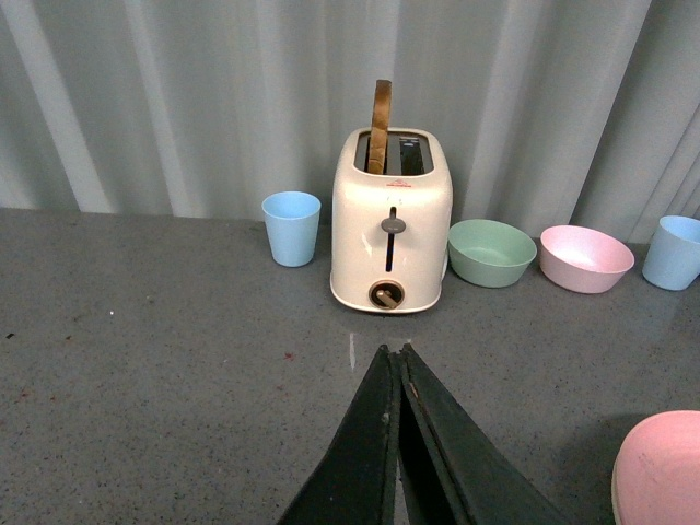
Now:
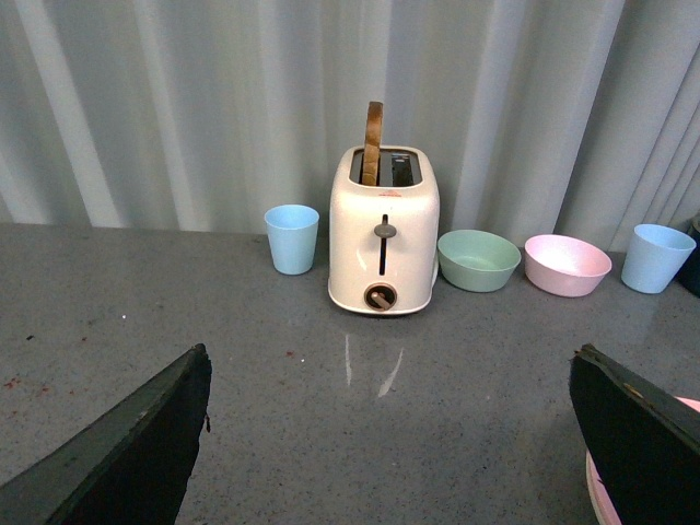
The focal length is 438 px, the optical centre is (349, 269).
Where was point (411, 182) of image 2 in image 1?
[421, 169]
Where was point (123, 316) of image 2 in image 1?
[110, 312]
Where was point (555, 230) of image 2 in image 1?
[572, 219]
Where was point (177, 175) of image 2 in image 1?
[169, 158]
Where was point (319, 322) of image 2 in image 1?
[321, 319]
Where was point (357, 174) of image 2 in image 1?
[362, 160]
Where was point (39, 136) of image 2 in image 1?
[21, 114]
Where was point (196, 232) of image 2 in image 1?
[190, 219]
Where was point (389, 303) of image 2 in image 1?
[396, 301]
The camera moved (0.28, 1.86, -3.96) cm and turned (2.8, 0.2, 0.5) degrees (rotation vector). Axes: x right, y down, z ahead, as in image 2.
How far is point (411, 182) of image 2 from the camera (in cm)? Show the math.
In image 1: (421, 169)
Lens distortion: small
With the camera's turn undone = (421, 169) rotated by (-2.8, -0.2, -0.5) degrees = (418, 191)
Parallax in y = 191 - 182 = 9 px, too small to triangulate
Depth by eye ≈ 53.1 cm
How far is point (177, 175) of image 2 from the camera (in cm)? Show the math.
In image 1: (169, 158)
Lens distortion: small
With the camera's turn undone = (169, 158) rotated by (-2.8, -0.2, -0.5) degrees = (168, 182)
Parallax in x = 168 - 177 = -9 px, too small to triangulate
Depth by eye ≈ 69.3 cm
